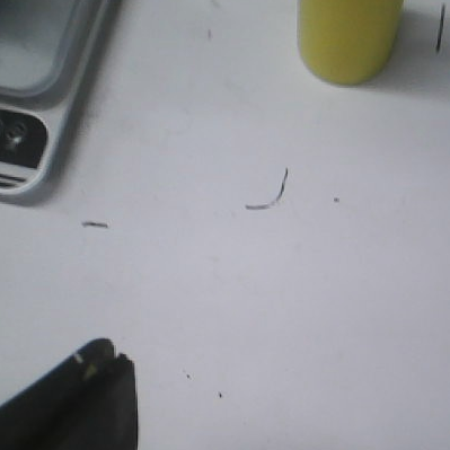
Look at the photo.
If you faced the camera, which of your ears, left or right, would be nearer to the cup? Left.
Hit the cup from its right side, as seen in the image: would it move toward the picture's middle? Yes.
To centre the scale at x=18, y=56 in the shot, which way should the camera pan, right or left? Left.
